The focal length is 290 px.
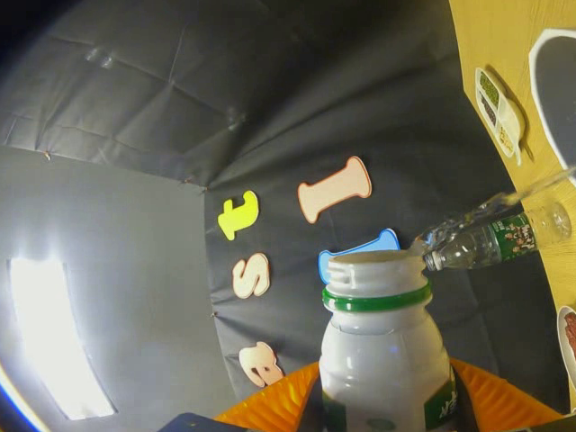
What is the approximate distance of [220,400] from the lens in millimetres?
1173

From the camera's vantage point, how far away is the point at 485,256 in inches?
11.71

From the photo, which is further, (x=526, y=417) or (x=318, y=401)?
(x=318, y=401)

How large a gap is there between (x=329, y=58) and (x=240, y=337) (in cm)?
120.2

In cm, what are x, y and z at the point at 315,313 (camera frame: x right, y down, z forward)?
(7.5, 36.0, 91.2)

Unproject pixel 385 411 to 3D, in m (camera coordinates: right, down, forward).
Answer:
(0.026, 0.075, 0.075)

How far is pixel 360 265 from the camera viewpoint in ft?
0.290

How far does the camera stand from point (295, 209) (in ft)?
3.532

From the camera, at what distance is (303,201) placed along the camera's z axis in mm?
1060

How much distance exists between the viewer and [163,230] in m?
1.379

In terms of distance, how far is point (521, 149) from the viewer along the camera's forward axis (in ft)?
1.187

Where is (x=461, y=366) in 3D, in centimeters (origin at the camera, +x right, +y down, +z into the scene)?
(7.0, 7.5, 9.5)

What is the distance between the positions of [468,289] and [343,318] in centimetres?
67.5

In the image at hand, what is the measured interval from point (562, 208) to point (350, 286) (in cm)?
35.9

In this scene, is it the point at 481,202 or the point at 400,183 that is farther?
the point at 400,183

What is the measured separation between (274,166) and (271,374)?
36.06 inches

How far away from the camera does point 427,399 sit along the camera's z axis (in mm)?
74

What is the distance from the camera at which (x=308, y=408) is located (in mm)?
88

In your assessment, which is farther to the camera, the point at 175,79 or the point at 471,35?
the point at 175,79

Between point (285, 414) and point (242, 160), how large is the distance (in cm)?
119.4

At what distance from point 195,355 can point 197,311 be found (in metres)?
0.239

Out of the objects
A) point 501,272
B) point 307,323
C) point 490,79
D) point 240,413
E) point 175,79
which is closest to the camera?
point 240,413

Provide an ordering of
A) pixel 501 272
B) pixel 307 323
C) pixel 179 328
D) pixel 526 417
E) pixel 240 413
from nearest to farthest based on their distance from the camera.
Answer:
pixel 526 417 < pixel 240 413 < pixel 501 272 < pixel 307 323 < pixel 179 328
